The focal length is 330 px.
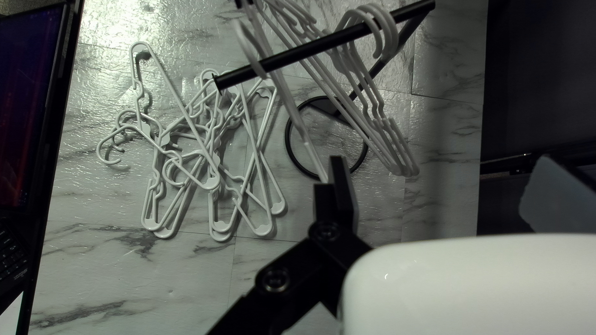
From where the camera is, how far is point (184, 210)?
57.7cm

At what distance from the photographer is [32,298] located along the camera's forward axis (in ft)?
1.74

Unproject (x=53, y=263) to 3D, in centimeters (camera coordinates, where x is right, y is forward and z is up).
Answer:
(-40.2, 53.9, -15.1)

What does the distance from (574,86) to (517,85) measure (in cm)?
13.5

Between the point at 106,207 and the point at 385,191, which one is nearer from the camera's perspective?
the point at 106,207

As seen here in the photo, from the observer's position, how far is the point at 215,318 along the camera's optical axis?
22.42 inches

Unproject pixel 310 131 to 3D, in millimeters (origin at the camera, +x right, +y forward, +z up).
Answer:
(22, 623, 75)

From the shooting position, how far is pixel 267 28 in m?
0.63

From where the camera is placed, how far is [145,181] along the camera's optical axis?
571mm

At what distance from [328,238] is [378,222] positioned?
0.55 m

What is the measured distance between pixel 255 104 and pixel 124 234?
32.0 cm

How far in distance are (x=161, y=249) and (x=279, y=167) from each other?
249 mm

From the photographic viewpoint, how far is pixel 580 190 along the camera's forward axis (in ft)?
0.39

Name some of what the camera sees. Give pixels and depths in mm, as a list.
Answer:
- dark laptop screen [28,116]: 560 mm
- rod [321,44]: 273 mm

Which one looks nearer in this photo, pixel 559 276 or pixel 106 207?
pixel 559 276

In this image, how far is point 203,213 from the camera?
581 millimetres

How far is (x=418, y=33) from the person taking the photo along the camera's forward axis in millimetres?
671

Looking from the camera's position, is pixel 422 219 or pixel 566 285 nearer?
pixel 566 285
